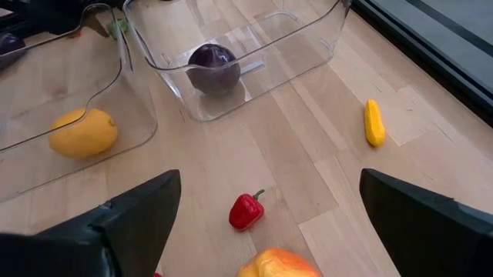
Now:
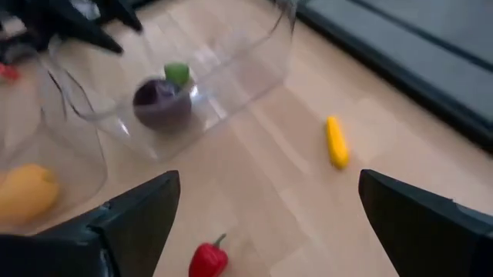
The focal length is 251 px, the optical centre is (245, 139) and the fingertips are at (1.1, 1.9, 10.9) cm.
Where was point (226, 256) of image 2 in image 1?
[262, 208]
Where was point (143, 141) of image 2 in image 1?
[192, 101]
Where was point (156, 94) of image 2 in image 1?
[212, 58]
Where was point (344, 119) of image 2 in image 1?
[384, 104]
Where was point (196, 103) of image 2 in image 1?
[243, 73]
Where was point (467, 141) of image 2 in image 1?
out of view
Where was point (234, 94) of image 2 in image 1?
[279, 69]
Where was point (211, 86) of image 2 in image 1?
[259, 59]
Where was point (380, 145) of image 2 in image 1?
[416, 131]
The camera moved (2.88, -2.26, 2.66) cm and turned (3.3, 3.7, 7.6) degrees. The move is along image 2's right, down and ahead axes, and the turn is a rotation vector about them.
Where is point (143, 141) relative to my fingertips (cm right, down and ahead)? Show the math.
Match in image 1: (192, 101)
Lens distortion: small
Without the rotation = (192, 101) rotated by (-3.3, -3.7, -7.6) degrees = (172, 124)
Disparity in x = 172 - 143 = 29 px
Pixels from centre = 172 - 245 = -73 px
Depth = (focal length · move right - pixels from centre · move ahead) / disparity = (251 · 2.88 - (-73) · 2.66) / 29 = (722.88 - (-194.18)) / 29 = 917.06 / 29 = 31.6 cm
Right of the camera = (x - centre x) · depth / focal length = (143 - 245) · 31.6 / 251 = -12.8 cm
Down from the camera = (y - centre y) · depth / focal length = (141 - 139) · 31.6 / 251 = 0.3 cm
Offset = (right, down, depth) - fingertips = (-12.8, 0.3, 31.6) - (1.1, 1.9, 10.9) = (-13.9, -1.6, 20.7) cm
Is that point where the fingertips would close? no
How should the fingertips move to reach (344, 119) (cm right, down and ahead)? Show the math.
Match in image 1: (384, 104)
Lens distortion: small
Without the rotation = (384, 104) rotated by (-3.3, -3.7, -7.6) degrees = (358, 103)
Disparity in y = 103 - 119 = -16 px
Pixels from centre = 103 - 139 = -36 px
Depth = (focal length · move down - pixels from centre · move ahead) / disparity = (251 · (-2.26) - (-36) · 2.66) / (-16) = (-567.26 - (-95.76)) / (-16) = -471.5 / (-16) = 29.5 cm
Right of the camera = (x - centre x) · depth / focal length = (344 - 245) · 29.5 / 251 = 11.6 cm
Down from the camera = (y - centre y) · depth / focal length = (119 - 139) · 29.5 / 251 = -2.4 cm
Offset = (right, down, depth) - fingertips = (11.6, -2.4, 29.5) - (1.1, 1.9, 10.9) = (10.5, -4.3, 18.6) cm
Is that point where the fingertips would close? no
